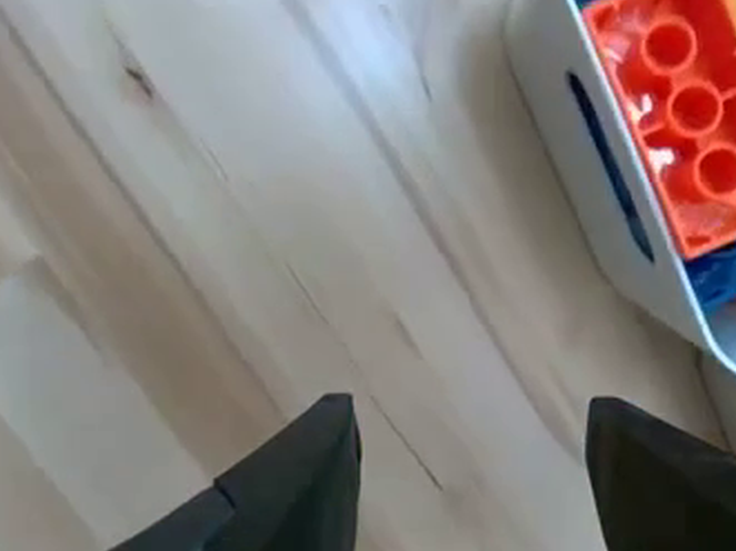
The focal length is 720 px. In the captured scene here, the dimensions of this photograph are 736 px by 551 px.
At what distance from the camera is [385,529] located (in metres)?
0.26

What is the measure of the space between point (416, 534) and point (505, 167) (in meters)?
0.14

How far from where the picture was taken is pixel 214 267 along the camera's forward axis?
0.25 meters

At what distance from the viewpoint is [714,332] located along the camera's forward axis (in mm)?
199

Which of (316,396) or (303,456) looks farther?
(316,396)

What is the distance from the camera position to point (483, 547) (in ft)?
0.87

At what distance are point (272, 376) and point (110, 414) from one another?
0.186 feet

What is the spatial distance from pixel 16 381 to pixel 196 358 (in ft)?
0.20

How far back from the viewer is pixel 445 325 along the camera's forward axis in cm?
25.4

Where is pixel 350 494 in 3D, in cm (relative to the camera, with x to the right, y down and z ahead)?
(-0.2, 2.9, 9.6)

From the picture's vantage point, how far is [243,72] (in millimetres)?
240

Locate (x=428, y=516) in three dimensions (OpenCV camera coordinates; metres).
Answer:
(0.022, 0.089, 0.262)

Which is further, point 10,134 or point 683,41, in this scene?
point 10,134

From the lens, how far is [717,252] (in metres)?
0.19

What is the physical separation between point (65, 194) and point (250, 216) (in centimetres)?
6.0

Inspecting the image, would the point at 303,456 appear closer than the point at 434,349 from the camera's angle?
Yes

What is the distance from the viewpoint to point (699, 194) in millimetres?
168

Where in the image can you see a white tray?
[579,109]
